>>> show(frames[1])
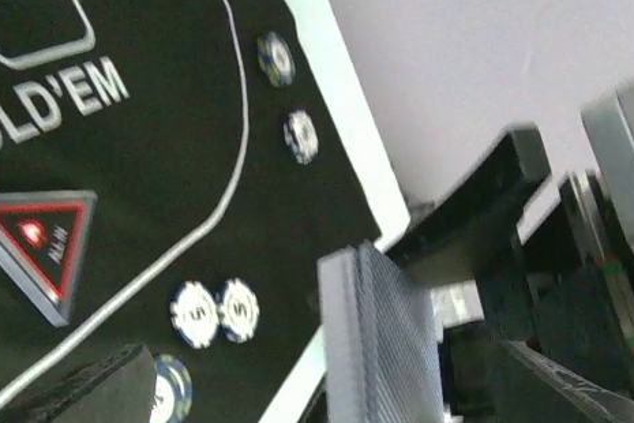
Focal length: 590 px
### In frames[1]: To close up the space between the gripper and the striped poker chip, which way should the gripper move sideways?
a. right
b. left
b

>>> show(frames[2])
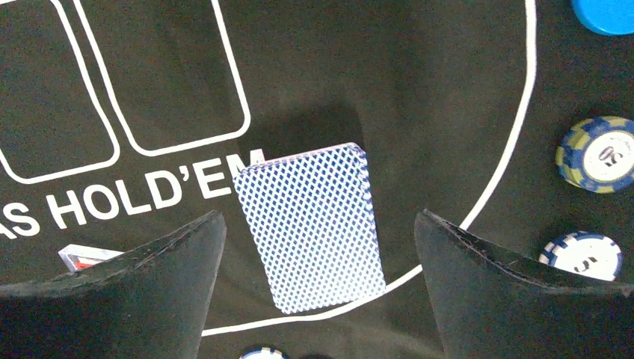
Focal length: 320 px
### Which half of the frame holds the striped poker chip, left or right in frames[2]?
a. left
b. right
b

